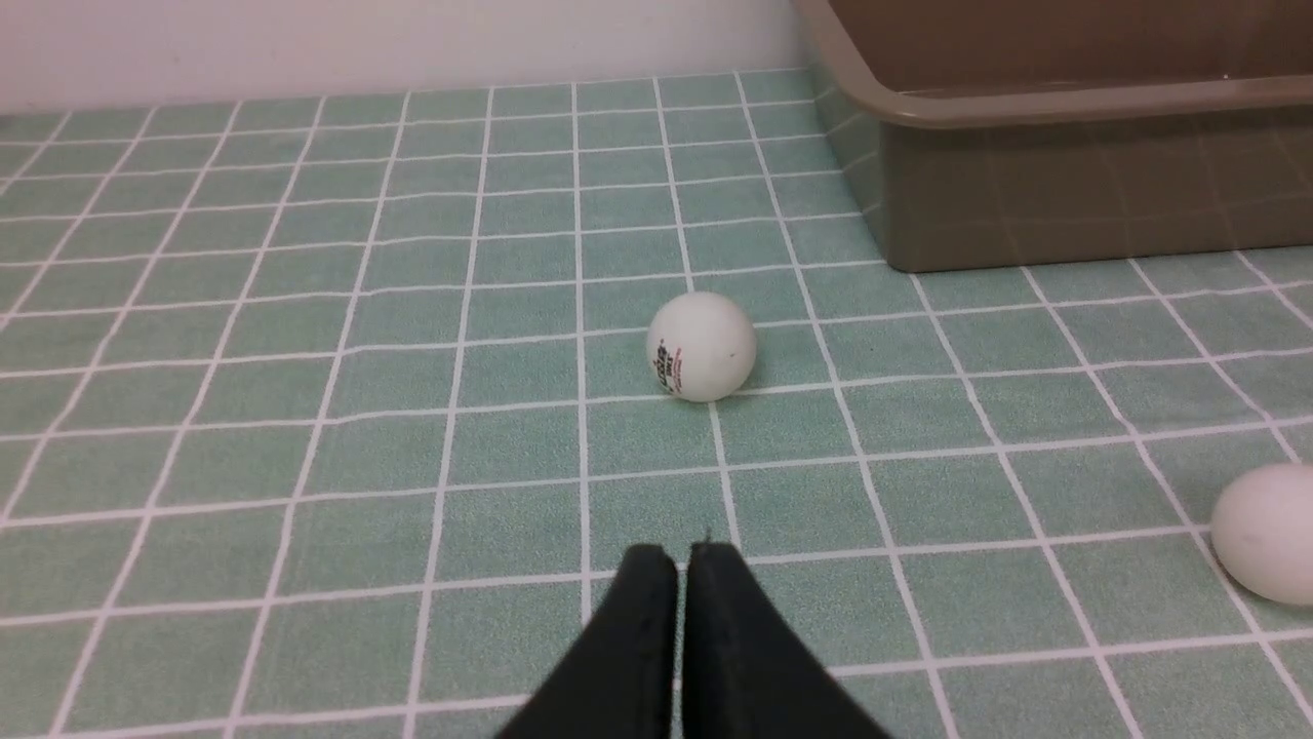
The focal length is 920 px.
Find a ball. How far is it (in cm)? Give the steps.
Pixel: (700, 332)
Edge pixels: (646, 346), (756, 346)
Span in pixels = 756 − 646 = 110 px
Actual span ≈ 3.8 cm
Distance = focal length × actual span / span in pixels = 920 × 3.8 / 110 = 31.8 cm
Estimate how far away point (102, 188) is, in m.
0.450
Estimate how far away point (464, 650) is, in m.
0.261
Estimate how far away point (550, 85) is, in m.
0.544
